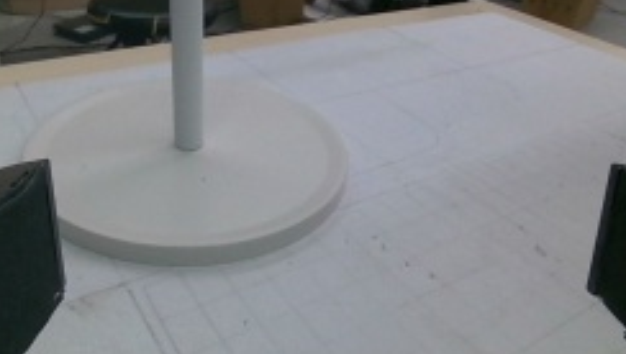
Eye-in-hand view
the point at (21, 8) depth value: 2157 mm
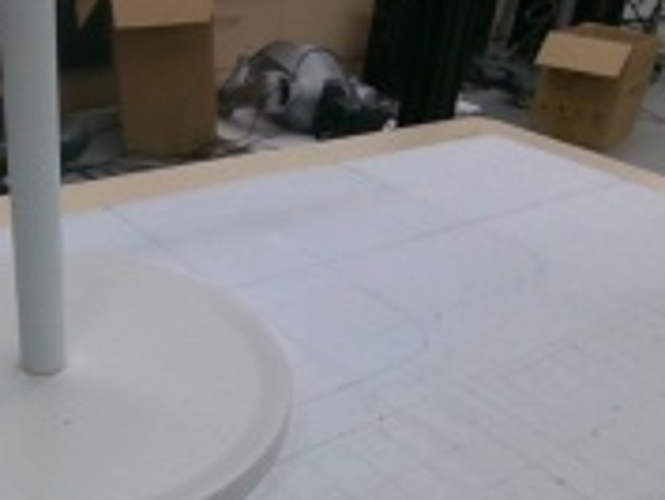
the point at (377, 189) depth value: 611 mm
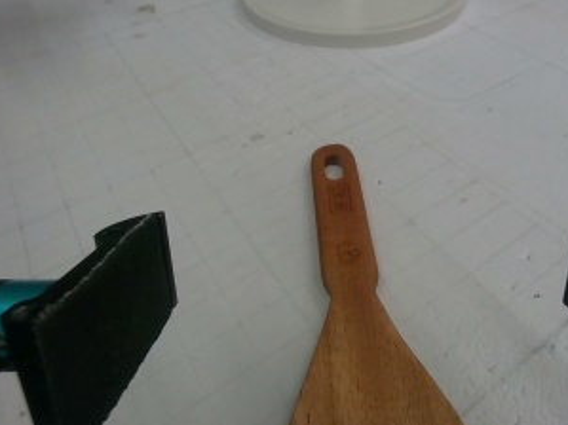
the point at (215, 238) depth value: 211 mm
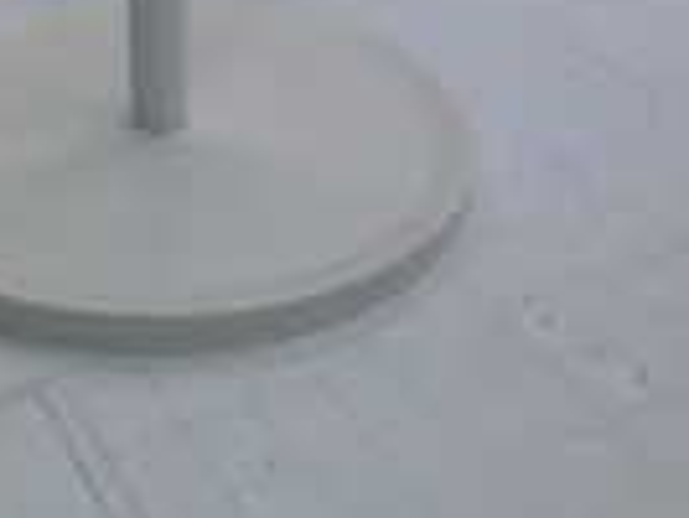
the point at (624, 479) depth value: 278 mm
